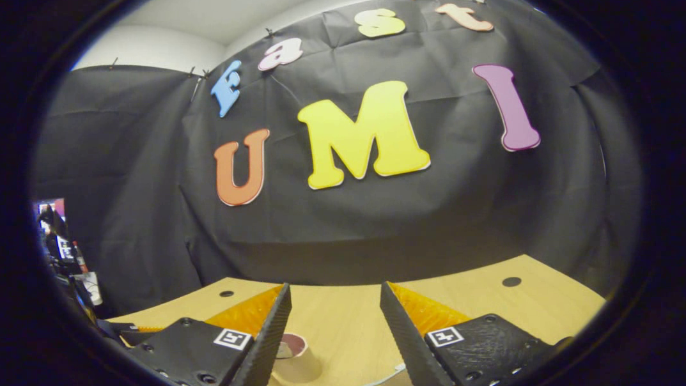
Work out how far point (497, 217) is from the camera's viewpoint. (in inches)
Roughly 15.9 in.
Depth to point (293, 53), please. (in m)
Depth: 0.671 m.
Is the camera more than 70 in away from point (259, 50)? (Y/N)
N
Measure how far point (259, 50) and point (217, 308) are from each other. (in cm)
128.5 cm
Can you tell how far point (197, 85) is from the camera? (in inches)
It's about 36.8 in away.
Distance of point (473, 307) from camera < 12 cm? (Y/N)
N
